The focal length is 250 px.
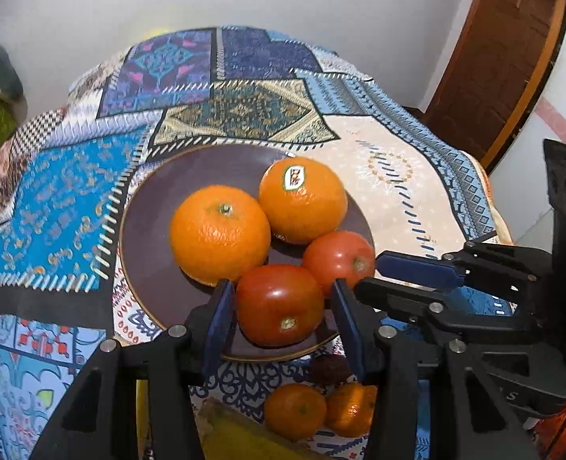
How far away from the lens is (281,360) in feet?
0.41

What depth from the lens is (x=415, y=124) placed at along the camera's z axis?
1.138 ft

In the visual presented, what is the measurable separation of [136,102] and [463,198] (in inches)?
19.78

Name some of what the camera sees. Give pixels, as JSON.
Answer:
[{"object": "patchwork cloth", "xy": [45, 204]}]

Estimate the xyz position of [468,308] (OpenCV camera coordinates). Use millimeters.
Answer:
(181, 78, 180)

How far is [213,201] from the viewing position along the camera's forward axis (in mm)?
139

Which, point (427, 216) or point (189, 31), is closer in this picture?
point (427, 216)

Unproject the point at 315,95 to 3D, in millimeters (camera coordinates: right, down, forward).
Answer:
(56, -233, 377)

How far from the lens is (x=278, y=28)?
3.311 feet

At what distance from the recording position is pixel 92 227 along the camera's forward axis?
16.0cm

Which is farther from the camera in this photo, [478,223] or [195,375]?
[478,223]

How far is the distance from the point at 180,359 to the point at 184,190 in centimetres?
15.7

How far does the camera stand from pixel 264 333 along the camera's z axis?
11.7 centimetres

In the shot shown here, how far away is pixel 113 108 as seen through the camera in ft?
0.97

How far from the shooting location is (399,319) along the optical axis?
10.6 centimetres

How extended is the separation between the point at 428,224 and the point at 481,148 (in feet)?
6.05

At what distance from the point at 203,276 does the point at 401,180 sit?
0.730ft

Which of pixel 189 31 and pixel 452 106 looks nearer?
pixel 189 31
